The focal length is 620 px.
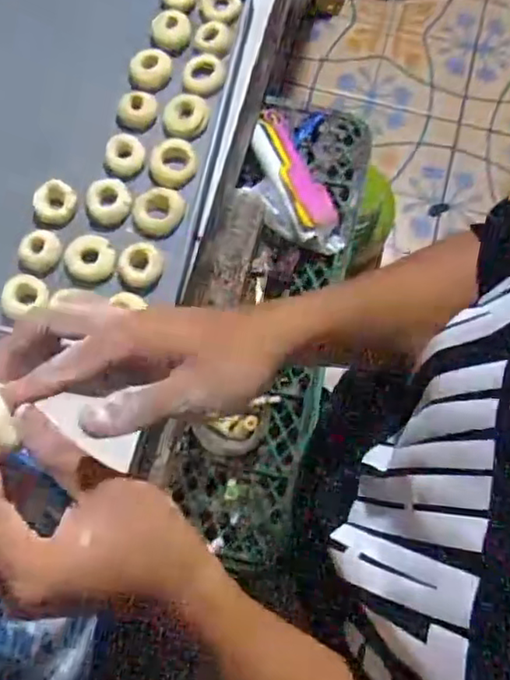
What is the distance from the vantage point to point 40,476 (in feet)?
1.03

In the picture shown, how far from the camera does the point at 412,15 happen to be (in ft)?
5.81

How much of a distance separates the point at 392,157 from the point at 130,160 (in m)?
1.17

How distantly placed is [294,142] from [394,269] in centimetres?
40.8

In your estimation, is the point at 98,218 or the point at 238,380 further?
the point at 98,218

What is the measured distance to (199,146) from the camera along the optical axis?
62.0 cm

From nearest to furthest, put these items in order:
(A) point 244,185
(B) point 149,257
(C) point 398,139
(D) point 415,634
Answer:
(D) point 415,634 < (B) point 149,257 < (A) point 244,185 < (C) point 398,139

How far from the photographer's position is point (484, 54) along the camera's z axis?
1.80 metres

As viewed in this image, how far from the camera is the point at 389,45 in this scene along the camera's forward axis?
172.7 cm

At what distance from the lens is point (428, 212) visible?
162.0 centimetres

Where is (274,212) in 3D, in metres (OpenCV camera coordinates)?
(0.024, -0.161, 0.771)

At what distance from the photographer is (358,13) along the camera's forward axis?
5.678ft

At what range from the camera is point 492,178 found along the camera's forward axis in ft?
5.51

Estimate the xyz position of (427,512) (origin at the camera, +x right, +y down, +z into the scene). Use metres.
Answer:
(0.092, 0.092, 0.329)

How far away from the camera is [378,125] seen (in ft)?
5.38

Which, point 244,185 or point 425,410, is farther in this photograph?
point 244,185

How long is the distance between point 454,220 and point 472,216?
53mm

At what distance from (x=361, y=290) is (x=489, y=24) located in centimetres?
179.4

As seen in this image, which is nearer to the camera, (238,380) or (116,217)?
(238,380)

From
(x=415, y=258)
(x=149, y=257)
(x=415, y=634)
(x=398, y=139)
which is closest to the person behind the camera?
(x=415, y=634)

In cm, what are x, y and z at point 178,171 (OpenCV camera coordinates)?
(-7.6, -16.8, 61.5)

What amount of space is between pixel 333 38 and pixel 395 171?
17.45 inches

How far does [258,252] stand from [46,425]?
19.23 inches
